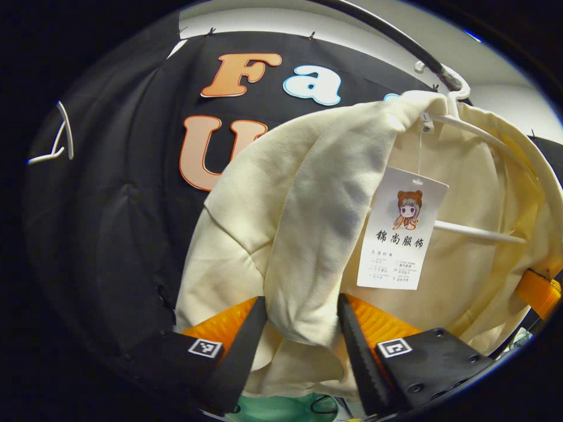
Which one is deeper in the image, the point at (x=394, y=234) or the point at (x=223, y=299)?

point at (x=223, y=299)

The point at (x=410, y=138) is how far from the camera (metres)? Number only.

0.107

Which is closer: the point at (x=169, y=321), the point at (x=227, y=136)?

point at (x=227, y=136)

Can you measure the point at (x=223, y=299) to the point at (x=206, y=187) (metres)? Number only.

0.586

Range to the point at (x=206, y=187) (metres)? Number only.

0.649

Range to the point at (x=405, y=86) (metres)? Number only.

0.611

